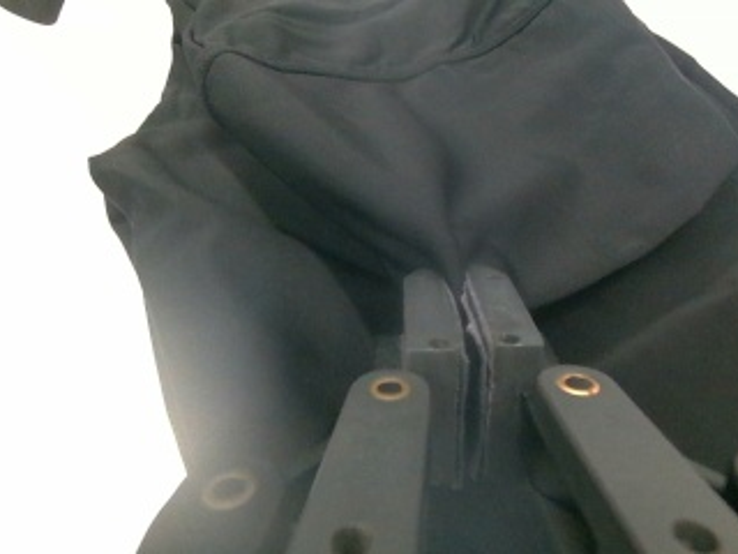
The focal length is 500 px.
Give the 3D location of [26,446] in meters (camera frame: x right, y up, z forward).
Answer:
(-0.089, -0.044, 0.137)

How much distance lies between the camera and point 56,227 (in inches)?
7.07

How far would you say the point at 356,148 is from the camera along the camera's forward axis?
0.147 metres

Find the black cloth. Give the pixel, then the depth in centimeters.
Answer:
[439, 148], 15.7 centimeters

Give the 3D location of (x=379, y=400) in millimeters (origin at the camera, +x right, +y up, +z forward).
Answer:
(2, -17, 68)

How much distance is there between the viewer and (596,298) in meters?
0.124

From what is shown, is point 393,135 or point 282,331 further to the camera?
point 393,135

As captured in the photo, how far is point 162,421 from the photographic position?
0.414 feet

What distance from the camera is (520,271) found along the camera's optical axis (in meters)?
0.129

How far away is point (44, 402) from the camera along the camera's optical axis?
0.143 meters

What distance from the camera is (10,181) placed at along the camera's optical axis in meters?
0.195

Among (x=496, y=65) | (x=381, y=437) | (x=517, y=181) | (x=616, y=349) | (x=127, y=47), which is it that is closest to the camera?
(x=381, y=437)

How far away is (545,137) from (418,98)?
44 millimetres

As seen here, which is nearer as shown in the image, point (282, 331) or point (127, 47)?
point (282, 331)

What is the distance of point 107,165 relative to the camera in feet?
0.564

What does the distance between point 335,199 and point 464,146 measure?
0.049m

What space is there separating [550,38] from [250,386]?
15.5cm
